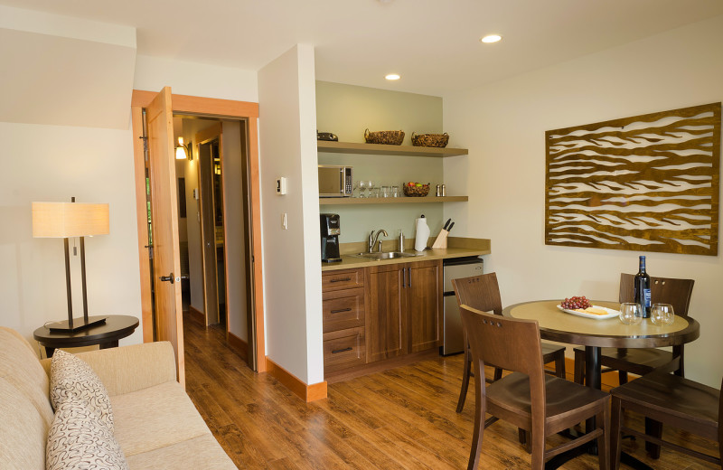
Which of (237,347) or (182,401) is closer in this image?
(182,401)

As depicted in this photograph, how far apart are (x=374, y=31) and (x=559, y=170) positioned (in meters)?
1.89

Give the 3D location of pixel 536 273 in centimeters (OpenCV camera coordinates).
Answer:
(149, 33, 408)

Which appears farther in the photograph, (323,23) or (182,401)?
(323,23)

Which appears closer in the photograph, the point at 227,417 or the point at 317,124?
the point at 227,417

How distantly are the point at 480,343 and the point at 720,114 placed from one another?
2182 millimetres

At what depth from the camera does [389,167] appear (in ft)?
15.3

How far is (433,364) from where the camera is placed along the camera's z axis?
4.14 meters

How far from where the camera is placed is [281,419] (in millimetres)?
3080

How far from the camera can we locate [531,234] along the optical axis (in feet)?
13.5

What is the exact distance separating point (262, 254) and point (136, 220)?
3.31 ft

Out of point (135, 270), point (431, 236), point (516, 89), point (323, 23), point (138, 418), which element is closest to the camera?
point (138, 418)

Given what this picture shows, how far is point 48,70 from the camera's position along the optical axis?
9.18ft

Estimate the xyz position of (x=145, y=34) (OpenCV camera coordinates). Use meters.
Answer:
(-1.36, -1.25, 2.99)

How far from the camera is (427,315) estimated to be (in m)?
4.17

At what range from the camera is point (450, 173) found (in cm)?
494

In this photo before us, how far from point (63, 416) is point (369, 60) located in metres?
3.06

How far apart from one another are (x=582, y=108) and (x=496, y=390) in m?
2.45

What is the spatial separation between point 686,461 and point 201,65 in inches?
158

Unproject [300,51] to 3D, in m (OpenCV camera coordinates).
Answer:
(-0.41, -1.24, 3.25)

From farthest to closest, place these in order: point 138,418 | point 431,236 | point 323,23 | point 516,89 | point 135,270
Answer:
point 431,236 → point 516,89 → point 135,270 → point 323,23 → point 138,418

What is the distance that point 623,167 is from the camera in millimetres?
3428

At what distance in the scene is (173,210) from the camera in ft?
9.12
